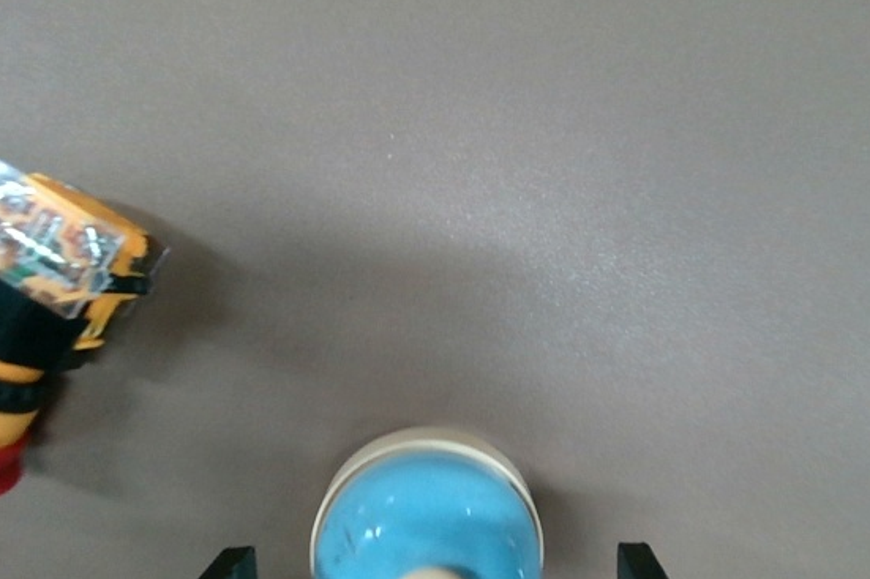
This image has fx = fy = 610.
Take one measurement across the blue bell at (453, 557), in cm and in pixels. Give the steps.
Real size ≈ 5.7 cm
Edge pixels: (311, 557), (542, 557)
Size in pixels = 542 - 311 = 231 px
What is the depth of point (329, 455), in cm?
17.4
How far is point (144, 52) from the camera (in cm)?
16.0
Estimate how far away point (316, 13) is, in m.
0.162
